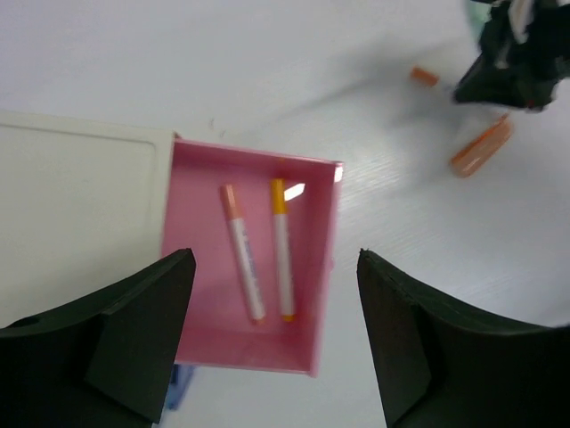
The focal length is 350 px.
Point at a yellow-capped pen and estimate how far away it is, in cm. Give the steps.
Pixel: (278, 185)
Edge pixels: (277, 179), (288, 321)
Apparent span = √((288 - 277)² + (321 - 179)²) = 142 px
True span ≈ 12.1 cm
Depth = focal length · true span / apparent span = 350 · 12.1 / 142 = 29.8 cm
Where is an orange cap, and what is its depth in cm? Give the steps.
Pixel: (232, 209)
Edge pixels: (226, 184), (234, 219)
Apparent span = √((234 - 226)² + (219 - 184)²) = 36 px
True span ≈ 3.0 cm
Depth = focal length · true span / apparent span = 350 · 3.0 / 36 = 29.2 cm
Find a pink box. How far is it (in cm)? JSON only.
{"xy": [220, 338], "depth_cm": 27.8}
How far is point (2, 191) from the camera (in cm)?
21.6
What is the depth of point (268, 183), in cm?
30.0
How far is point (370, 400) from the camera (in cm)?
38.9
